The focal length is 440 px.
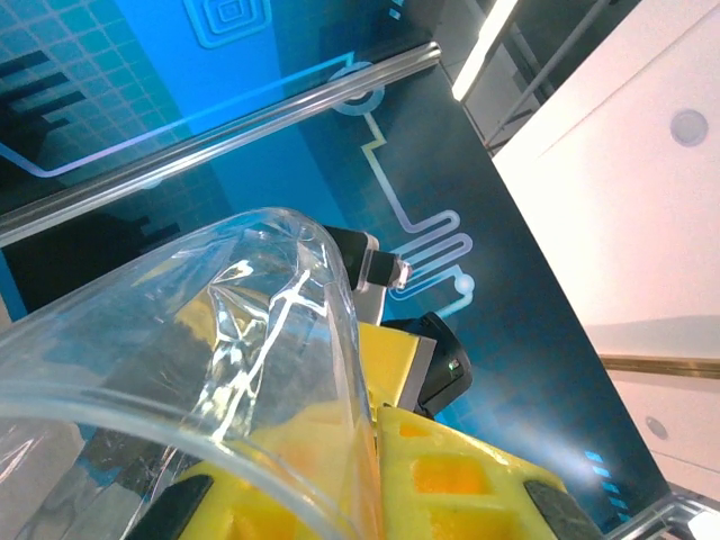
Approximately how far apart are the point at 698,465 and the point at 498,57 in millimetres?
2753

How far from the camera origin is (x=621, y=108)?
1.88 meters

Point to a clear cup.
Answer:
(215,338)

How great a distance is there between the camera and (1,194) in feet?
2.40

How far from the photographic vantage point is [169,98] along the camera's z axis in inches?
28.06

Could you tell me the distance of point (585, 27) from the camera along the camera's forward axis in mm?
2204

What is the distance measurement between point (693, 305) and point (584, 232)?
0.65m

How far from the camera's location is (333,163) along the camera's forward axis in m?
0.89

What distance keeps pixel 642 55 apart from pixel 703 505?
1.66m

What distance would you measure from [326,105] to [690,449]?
2725 mm

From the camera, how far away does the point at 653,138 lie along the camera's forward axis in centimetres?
179.6

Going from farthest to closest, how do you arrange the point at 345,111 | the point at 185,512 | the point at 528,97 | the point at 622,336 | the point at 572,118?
the point at 528,97 → the point at 622,336 → the point at 572,118 → the point at 345,111 → the point at 185,512

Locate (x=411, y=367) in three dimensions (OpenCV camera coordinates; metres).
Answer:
(0.023, 0.044, 0.197)

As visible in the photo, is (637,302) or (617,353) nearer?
(637,302)

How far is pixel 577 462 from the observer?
829 millimetres

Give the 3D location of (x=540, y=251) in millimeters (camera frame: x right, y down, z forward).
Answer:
(366, -36, 884)

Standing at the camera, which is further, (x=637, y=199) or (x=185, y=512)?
(x=637, y=199)

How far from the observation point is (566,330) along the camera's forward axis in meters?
0.86
